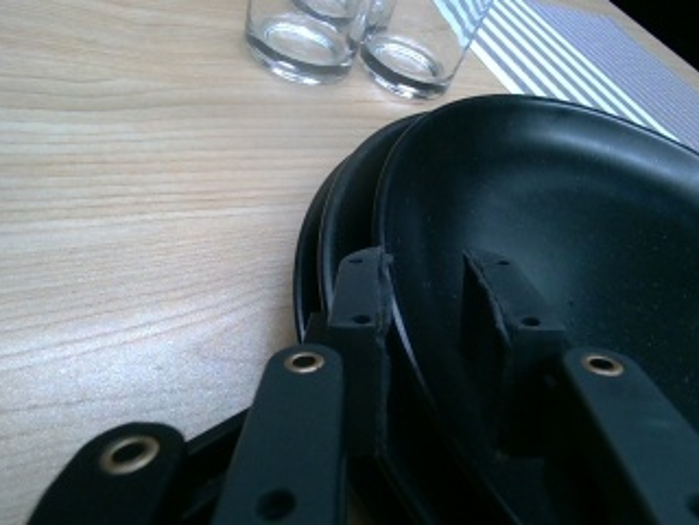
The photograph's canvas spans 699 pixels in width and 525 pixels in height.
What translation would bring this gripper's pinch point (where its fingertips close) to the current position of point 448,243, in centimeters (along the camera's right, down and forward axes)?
(1.8, -1.4, 5.3)

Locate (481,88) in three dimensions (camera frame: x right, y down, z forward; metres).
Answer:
(0.087, -0.113, 0.305)

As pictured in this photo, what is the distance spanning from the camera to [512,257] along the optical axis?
0.590 ft

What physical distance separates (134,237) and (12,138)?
0.183 feet

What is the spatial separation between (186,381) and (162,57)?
158mm

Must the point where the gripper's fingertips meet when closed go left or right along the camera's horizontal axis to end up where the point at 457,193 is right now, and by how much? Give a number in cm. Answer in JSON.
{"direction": "right", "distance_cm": 2.5}

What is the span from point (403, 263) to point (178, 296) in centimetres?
6.8

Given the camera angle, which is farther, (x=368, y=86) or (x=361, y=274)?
(x=368, y=86)

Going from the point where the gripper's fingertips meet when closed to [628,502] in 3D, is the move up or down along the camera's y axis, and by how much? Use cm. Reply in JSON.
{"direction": "down", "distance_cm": 1.8}

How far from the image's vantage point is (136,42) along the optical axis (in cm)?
22.0

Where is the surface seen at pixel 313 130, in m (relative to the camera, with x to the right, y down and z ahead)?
(-0.016, -0.061, 0.219)

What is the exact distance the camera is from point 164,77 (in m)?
0.210

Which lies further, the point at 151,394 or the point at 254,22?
the point at 254,22

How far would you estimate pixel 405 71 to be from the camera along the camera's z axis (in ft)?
0.834

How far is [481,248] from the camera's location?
0.175 metres

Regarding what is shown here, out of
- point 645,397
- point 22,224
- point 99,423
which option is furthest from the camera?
point 22,224

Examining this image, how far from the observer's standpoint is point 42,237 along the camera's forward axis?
5.69 inches

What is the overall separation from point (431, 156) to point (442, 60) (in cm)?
10.4

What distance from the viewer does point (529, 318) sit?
0.076 metres

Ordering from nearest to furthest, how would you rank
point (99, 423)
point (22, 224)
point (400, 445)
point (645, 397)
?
point (645, 397) < point (400, 445) < point (99, 423) < point (22, 224)

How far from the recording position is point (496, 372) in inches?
3.03

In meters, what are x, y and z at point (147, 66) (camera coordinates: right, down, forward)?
(-0.087, -0.085, 0.211)

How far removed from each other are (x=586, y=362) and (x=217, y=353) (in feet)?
0.333

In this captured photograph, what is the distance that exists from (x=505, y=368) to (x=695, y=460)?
28 mm

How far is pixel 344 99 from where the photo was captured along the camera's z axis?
9.62 inches

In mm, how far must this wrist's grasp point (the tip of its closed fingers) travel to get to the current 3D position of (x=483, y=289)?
27
